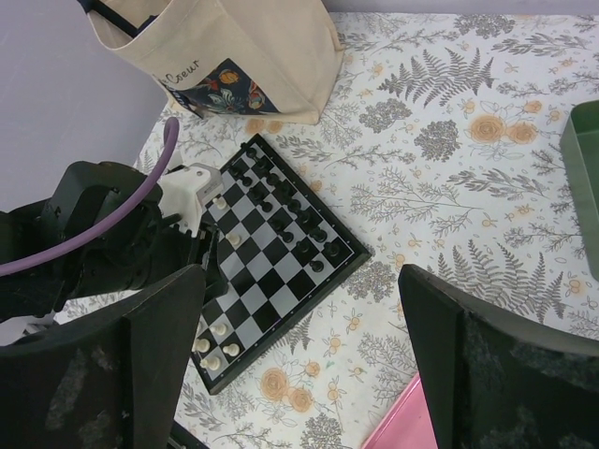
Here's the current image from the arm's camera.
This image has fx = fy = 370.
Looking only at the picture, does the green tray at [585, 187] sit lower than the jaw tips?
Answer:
no
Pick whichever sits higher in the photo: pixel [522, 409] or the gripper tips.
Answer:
the gripper tips
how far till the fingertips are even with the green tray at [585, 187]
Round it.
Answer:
18 cm
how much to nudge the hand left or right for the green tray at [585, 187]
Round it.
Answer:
28 cm to the right
